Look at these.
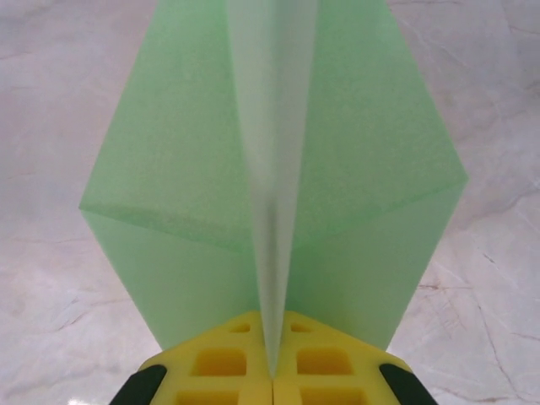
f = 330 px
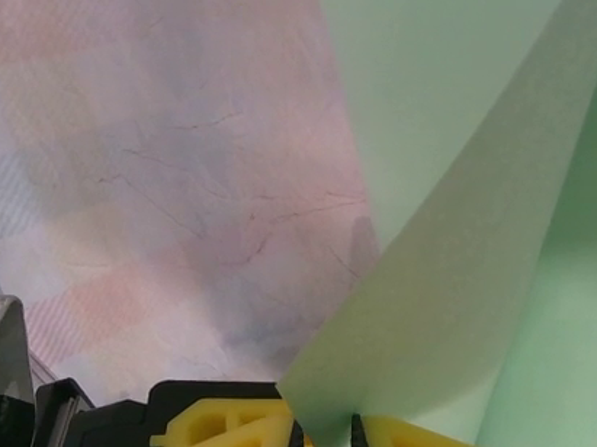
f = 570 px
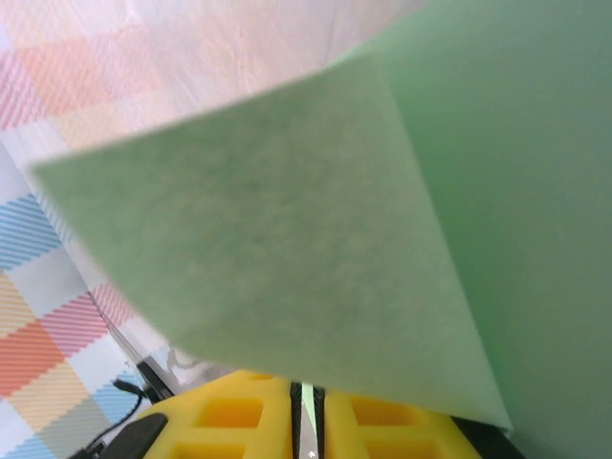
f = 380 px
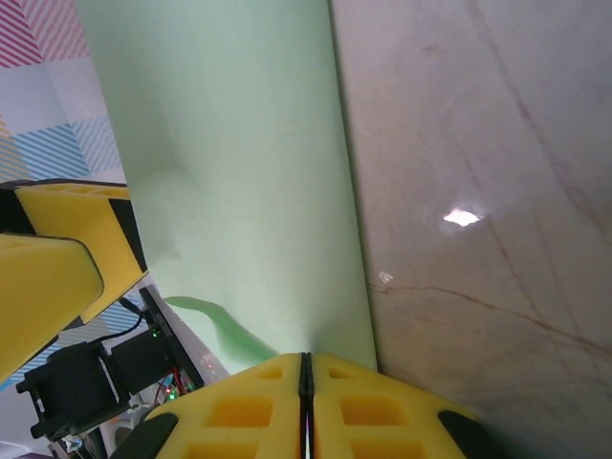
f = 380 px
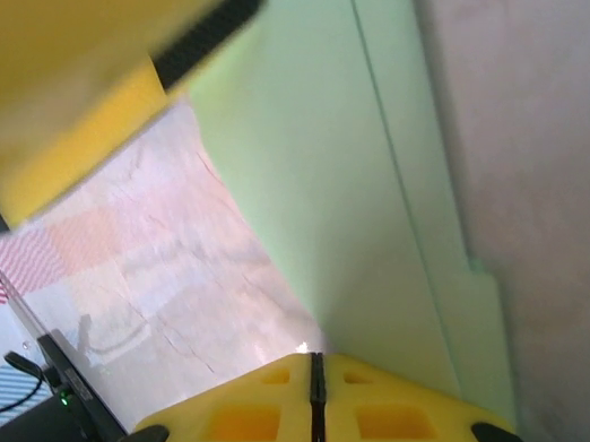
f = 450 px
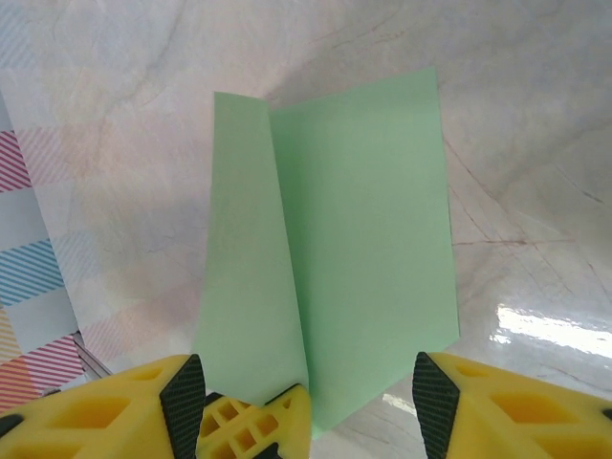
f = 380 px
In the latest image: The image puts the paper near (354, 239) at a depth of 16.8 centimeters.
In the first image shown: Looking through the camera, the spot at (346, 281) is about 11.9 centimeters away.
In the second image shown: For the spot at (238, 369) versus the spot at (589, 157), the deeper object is the spot at (238, 369).
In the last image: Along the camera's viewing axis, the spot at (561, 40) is 10.0 centimeters out.
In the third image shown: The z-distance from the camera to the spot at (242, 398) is 6.9 centimeters.
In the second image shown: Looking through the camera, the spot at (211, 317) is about 23.5 centimeters away.
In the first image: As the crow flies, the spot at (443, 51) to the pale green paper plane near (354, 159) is 5.4 centimeters.
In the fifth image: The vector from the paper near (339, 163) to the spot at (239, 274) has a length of 4.9 centimeters.
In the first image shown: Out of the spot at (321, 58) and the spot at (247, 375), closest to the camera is the spot at (247, 375).
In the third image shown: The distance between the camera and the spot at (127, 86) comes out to 10.4 centimeters.
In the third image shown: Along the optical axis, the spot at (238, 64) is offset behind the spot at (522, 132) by 2.7 centimeters.
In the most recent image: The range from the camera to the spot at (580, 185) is 10.7 centimeters.
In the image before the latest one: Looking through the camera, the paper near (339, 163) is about 7.1 centimeters away.
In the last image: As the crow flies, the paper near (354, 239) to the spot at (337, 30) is 8.5 centimeters.
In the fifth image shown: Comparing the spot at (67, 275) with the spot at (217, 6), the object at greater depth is the spot at (67, 275).
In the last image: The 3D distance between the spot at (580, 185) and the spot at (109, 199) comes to 35.7 centimeters.
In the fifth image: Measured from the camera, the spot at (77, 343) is 32.7 centimeters away.
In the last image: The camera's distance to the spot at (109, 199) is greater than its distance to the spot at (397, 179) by 20.6 centimeters.
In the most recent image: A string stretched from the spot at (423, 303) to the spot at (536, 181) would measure 6.4 centimeters.
